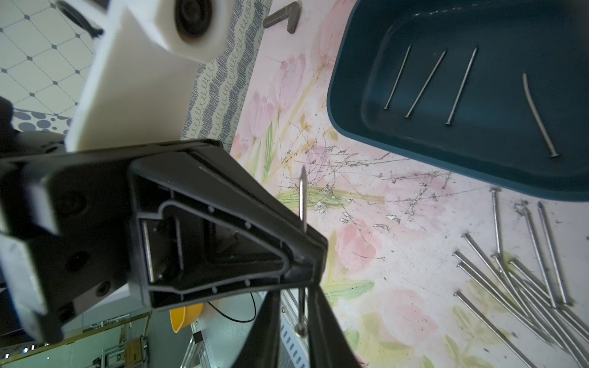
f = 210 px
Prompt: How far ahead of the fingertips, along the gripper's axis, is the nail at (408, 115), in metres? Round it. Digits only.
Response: 0.19

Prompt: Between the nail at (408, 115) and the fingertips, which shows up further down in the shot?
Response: the fingertips

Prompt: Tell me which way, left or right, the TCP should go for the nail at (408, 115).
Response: right

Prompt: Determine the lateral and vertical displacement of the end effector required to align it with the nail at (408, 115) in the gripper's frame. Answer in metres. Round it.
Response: right 0.14; up 0.04

